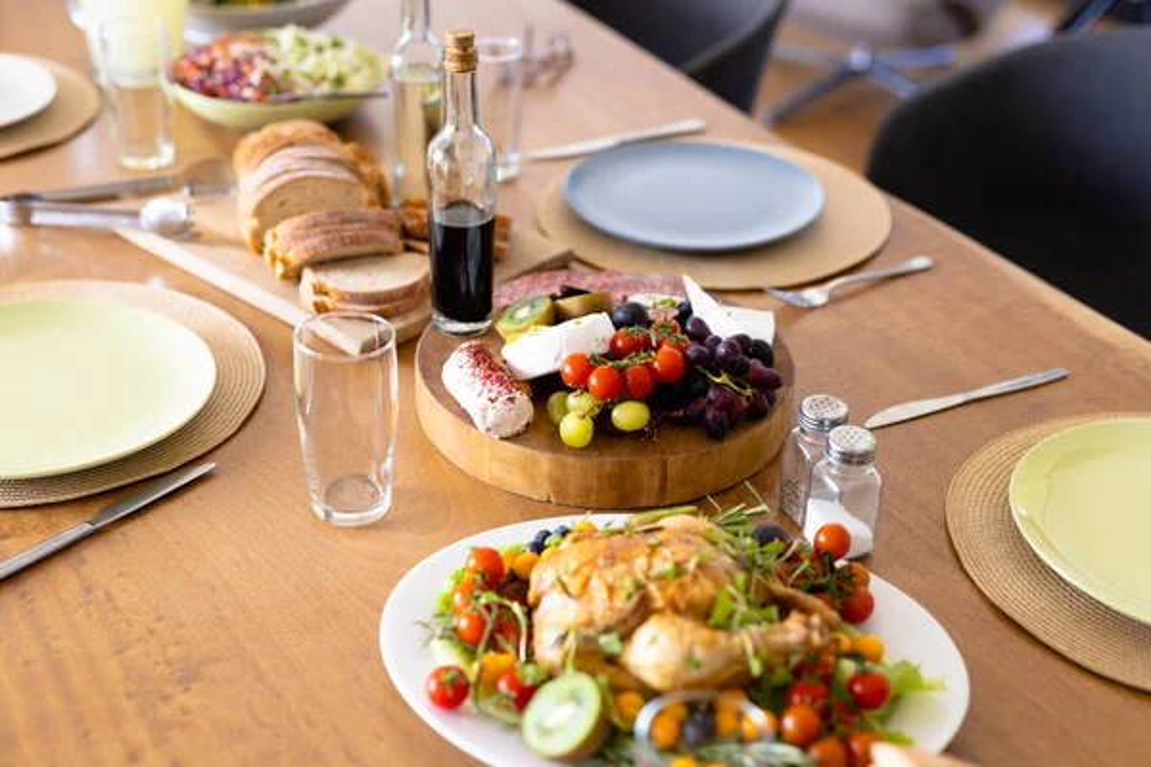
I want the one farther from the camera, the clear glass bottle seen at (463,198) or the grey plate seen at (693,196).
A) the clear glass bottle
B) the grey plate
B
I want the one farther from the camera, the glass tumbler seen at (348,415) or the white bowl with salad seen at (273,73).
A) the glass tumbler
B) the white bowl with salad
B
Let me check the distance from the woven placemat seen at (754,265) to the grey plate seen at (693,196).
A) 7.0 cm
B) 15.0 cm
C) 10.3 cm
B
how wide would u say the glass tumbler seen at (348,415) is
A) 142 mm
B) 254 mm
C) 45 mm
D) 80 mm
D
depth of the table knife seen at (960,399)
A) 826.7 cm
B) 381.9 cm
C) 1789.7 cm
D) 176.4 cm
D
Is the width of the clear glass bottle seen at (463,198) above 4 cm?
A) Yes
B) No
A
